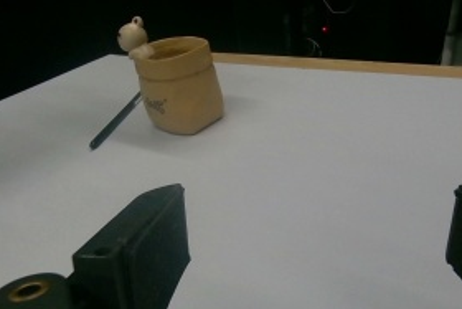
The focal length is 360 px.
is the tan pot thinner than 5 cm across No.
